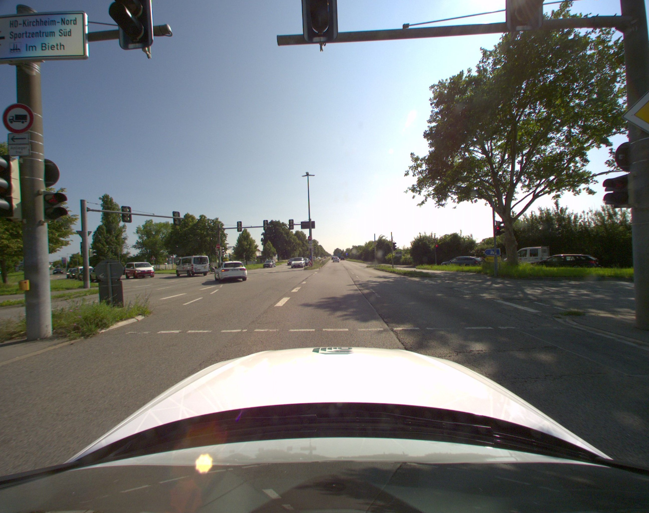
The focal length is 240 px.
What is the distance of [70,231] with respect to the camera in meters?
18.4

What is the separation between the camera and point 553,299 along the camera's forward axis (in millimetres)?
7439

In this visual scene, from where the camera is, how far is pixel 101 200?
77.6 m

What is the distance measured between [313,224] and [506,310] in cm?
2794

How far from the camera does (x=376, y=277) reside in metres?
15.8

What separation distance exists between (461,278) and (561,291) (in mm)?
5169

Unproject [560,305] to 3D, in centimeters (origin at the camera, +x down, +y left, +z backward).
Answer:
(127, -592, -621)

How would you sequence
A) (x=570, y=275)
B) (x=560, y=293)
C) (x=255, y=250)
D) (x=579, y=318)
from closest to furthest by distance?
(x=579, y=318), (x=560, y=293), (x=570, y=275), (x=255, y=250)

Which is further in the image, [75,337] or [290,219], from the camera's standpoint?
[290,219]

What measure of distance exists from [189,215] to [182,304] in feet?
219

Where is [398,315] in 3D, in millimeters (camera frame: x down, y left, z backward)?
(1495, -1742, -6078)

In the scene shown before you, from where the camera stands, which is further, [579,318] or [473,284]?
[473,284]

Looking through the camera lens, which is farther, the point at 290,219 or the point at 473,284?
the point at 290,219

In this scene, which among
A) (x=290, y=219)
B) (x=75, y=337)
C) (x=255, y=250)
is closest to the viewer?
(x=75, y=337)

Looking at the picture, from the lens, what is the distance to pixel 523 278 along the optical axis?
41.7ft

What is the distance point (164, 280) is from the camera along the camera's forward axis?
23.9 m

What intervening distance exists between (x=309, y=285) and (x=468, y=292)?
715 cm

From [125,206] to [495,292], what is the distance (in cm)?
2627

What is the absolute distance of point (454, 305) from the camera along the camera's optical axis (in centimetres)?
707

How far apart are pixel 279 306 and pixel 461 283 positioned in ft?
29.2

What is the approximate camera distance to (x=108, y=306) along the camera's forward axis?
18.5ft

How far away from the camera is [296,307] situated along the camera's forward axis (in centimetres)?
722

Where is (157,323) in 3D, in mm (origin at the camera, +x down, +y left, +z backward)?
(1646, 4202, -5956)
